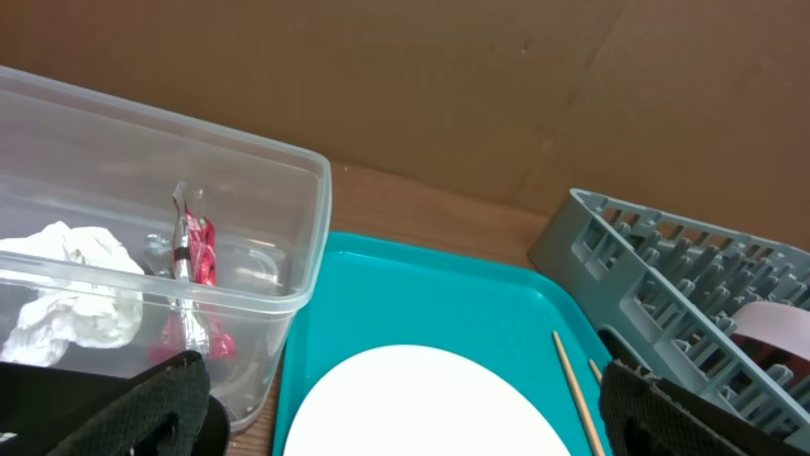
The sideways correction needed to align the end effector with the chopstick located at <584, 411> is 6in to the right.
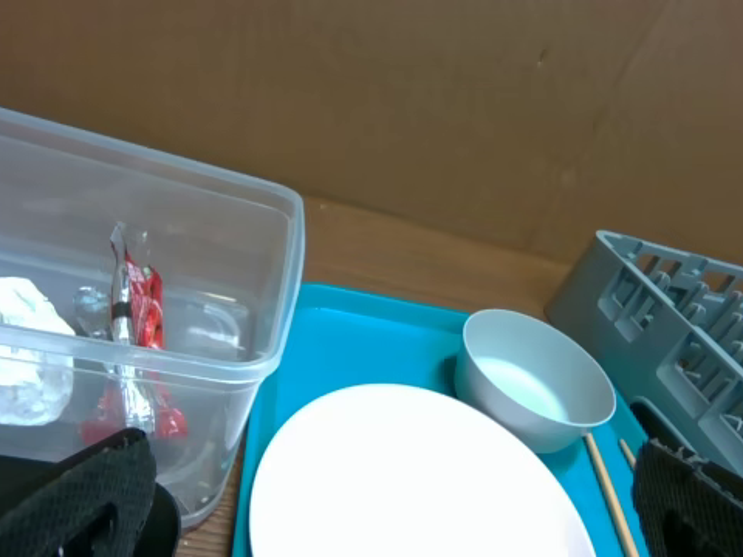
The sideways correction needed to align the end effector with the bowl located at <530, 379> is 4in to the right.
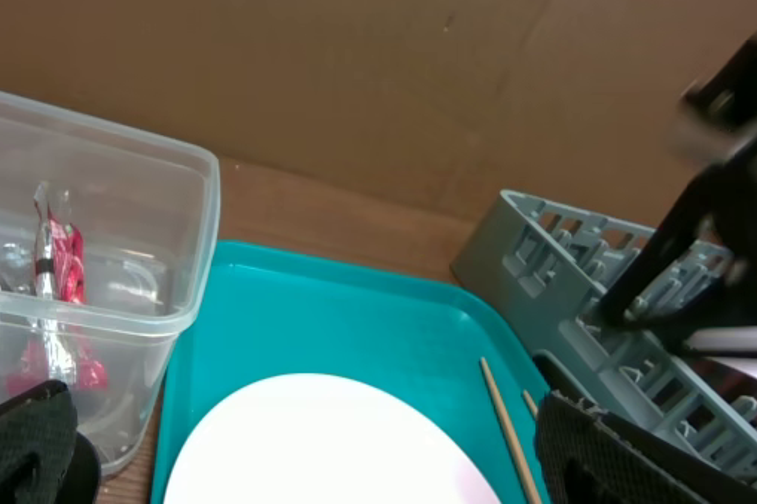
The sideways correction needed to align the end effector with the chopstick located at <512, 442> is 6in to the right.
